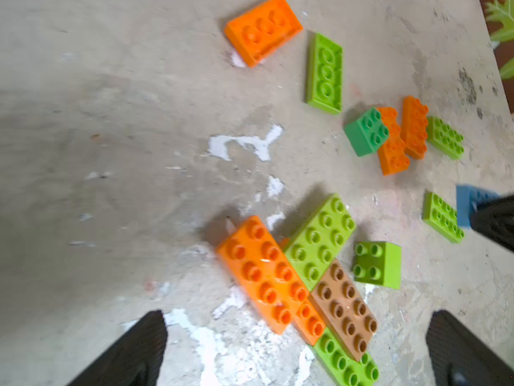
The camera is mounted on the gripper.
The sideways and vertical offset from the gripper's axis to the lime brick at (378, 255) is 0.062 m right and 0.078 m down.
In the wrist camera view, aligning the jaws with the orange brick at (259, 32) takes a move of 0.031 m left and 0.070 m up.
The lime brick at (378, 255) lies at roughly 0.232 m from the camera.
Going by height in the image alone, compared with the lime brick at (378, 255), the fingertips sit lower.
